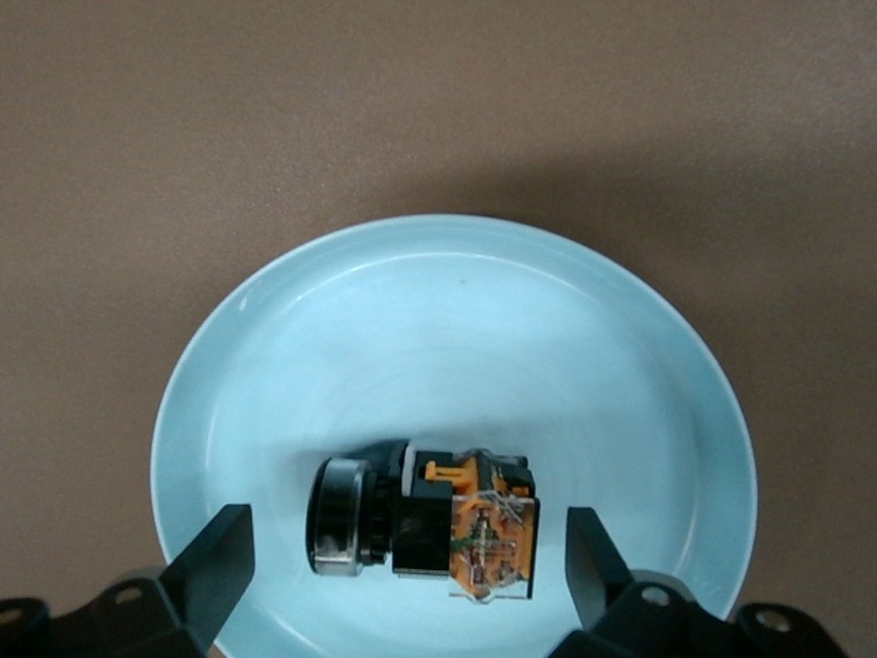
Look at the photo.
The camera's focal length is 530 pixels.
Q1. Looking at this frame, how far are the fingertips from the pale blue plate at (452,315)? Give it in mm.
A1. My estimate: 69mm.

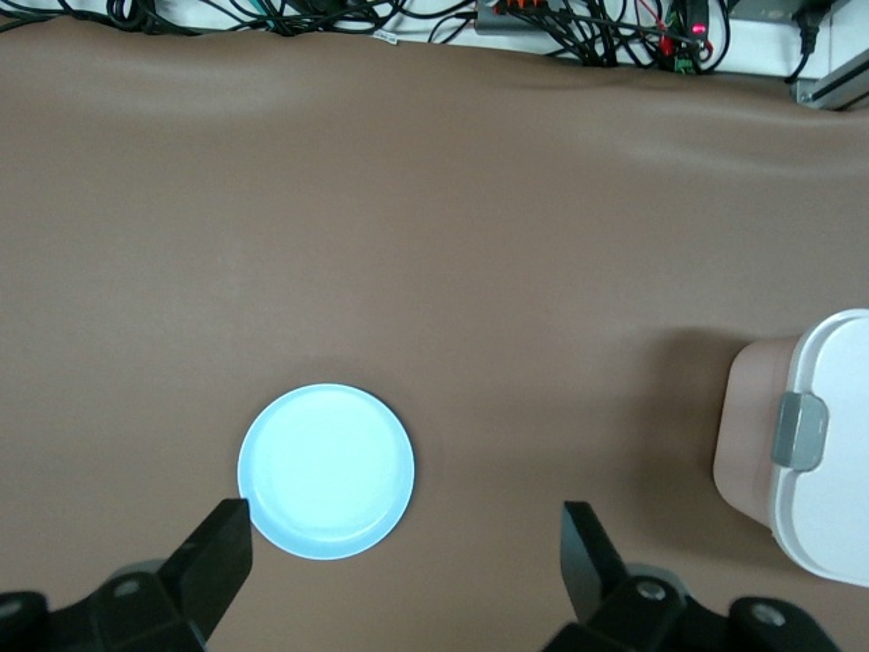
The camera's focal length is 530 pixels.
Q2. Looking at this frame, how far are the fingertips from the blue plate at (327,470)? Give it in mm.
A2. My estimate: 431mm.

